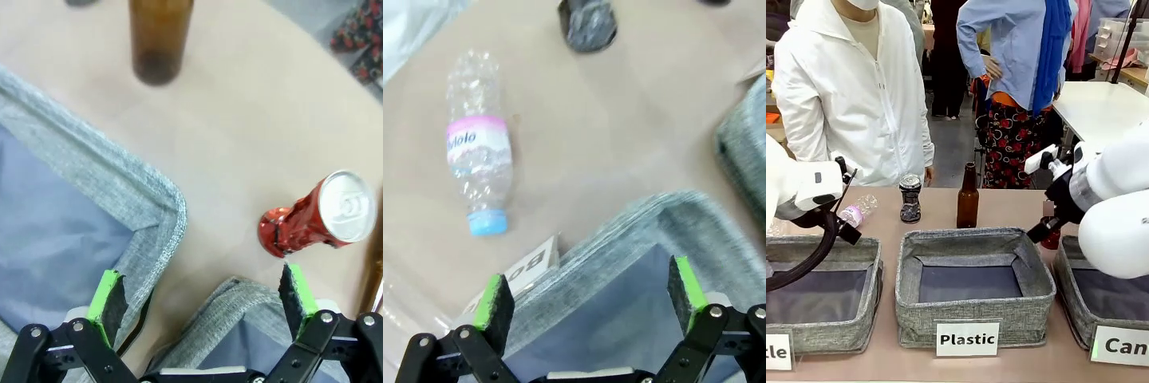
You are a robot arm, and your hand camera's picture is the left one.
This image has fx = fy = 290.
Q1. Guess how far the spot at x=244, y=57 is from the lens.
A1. About 32.0 centimeters.

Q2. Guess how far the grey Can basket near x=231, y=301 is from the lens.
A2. About 21.5 centimeters.

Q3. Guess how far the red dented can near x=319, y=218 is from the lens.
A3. About 17.8 centimeters.

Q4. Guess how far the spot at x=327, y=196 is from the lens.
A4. About 17.9 centimeters.

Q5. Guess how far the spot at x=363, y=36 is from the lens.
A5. About 92.9 centimeters.

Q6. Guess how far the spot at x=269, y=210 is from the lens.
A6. About 28.7 centimeters.

